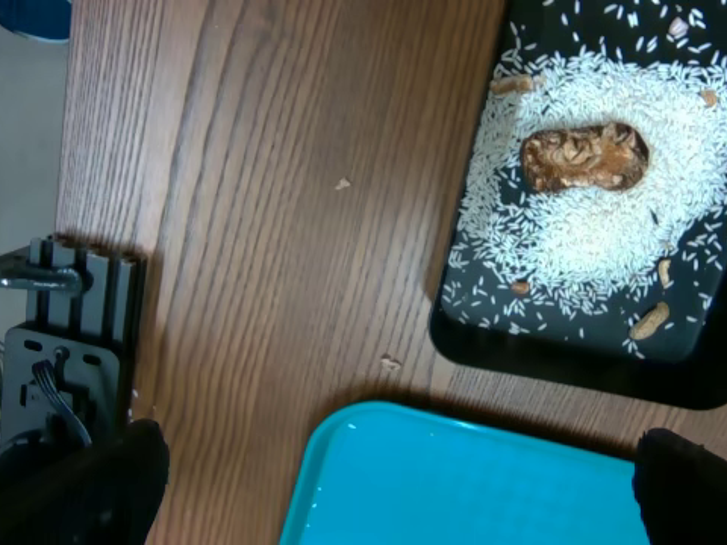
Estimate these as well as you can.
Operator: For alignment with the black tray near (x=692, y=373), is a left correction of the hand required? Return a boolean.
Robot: false
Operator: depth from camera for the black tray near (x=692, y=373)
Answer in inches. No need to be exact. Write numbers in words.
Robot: twelve inches
